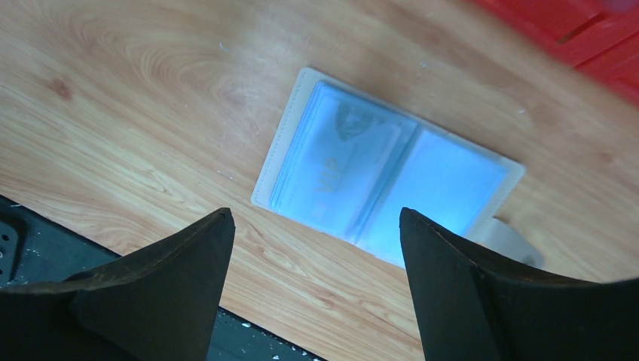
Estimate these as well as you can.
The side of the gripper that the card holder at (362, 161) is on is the right.
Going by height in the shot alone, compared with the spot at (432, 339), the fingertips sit higher.
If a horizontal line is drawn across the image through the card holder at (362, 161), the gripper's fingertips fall below it.
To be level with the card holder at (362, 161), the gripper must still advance 0.064 m.
